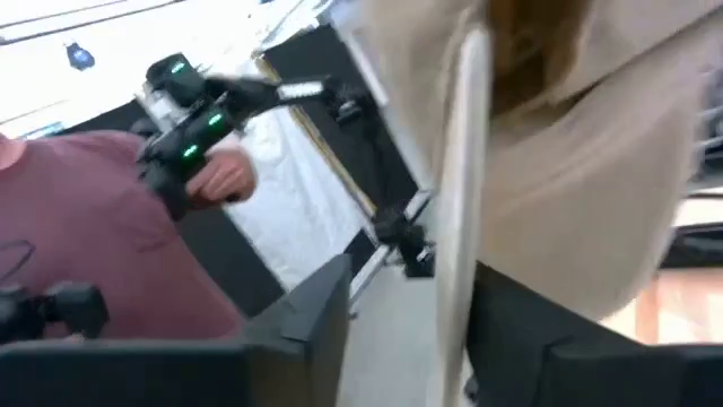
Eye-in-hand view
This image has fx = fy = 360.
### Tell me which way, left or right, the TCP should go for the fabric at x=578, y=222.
Right

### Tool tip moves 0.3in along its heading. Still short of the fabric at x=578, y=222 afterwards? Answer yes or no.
Yes

